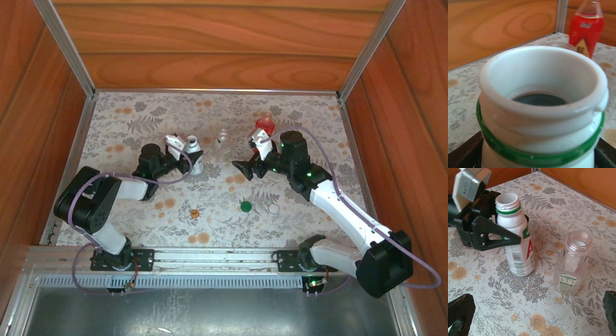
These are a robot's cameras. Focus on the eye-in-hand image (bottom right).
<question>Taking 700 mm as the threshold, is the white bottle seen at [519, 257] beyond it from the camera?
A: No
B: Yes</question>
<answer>A</answer>
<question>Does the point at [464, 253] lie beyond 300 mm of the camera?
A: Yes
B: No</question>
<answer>A</answer>
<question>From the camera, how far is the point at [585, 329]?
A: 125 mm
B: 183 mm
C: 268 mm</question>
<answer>C</answer>
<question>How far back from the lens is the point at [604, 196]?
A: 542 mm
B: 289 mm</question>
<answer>A</answer>
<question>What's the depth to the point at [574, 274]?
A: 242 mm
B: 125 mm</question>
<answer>A</answer>
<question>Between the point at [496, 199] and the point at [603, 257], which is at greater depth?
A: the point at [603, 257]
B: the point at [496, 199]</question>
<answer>A</answer>
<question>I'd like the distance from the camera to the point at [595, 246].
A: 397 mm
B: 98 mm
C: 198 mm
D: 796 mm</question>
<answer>A</answer>
